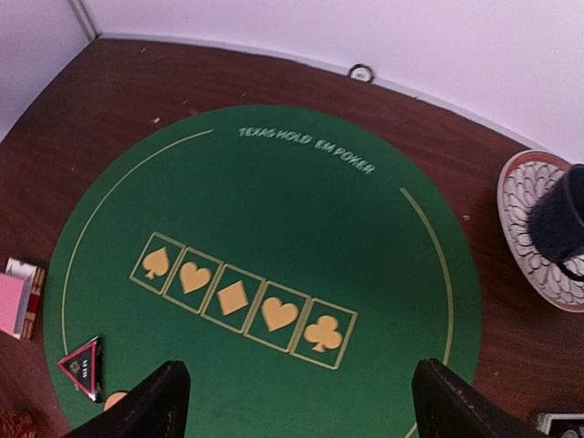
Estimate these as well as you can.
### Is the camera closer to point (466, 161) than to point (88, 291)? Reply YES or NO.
NO

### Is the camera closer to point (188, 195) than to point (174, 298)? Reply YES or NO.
NO

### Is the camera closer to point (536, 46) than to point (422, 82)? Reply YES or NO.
YES

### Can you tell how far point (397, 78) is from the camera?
It's about 41.6 centimetres away.

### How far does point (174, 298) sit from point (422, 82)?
Somewhere around 42.8 centimetres.

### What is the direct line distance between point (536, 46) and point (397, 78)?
About 21.2 centimetres.

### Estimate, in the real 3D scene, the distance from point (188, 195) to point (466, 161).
Close to 33.6 centimetres.

